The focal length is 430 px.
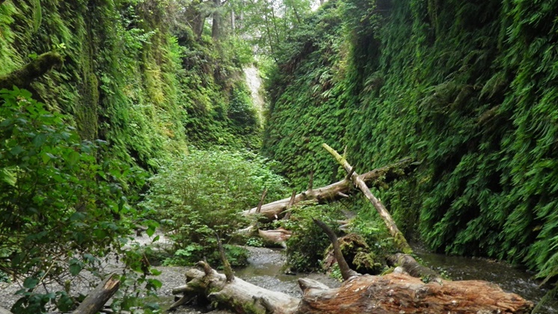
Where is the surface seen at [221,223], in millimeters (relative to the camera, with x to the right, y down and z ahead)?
(-1082, 1263, 8153)

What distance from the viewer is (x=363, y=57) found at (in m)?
14.2

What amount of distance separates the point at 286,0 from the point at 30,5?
15.5m

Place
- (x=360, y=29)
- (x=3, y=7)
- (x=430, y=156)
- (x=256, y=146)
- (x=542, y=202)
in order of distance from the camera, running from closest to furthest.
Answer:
(x=542, y=202) < (x=3, y=7) < (x=430, y=156) < (x=360, y=29) < (x=256, y=146)

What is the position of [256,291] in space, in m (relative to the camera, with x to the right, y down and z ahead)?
(-0.24, 1.49, 4.69)

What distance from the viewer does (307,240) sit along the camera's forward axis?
7.12 m

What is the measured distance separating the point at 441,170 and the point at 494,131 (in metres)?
1.55

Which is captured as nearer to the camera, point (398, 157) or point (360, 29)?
point (398, 157)

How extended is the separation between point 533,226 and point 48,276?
18.3ft

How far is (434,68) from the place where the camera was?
366 inches

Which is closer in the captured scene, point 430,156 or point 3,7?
point 3,7

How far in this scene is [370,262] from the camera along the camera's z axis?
19.5ft

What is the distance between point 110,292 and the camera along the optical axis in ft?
12.1

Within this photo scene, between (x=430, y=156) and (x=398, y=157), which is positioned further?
(x=398, y=157)

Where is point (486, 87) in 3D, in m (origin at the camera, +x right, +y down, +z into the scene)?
(3.41, -1.13, 6.96)

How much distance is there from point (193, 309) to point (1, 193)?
2.81 meters

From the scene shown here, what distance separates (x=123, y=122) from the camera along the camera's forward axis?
38.9ft

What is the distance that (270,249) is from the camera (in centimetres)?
957

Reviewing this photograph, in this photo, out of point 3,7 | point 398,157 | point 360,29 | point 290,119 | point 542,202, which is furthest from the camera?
point 290,119

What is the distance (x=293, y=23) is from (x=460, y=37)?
14707 mm

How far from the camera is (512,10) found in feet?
21.2

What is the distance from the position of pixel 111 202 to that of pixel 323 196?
27.9 ft

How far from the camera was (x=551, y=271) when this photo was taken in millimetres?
3841
